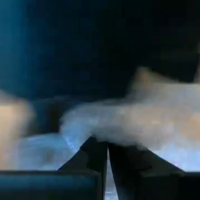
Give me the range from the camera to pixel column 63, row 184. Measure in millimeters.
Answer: 34 millimeters
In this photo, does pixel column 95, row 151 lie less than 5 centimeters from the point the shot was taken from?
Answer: nope
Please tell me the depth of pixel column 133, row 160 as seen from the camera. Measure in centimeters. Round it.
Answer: 7 centimeters
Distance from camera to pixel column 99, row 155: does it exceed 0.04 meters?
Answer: yep
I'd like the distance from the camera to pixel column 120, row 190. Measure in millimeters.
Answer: 78 millimeters
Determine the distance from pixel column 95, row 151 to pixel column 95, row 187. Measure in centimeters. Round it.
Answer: 4 centimeters
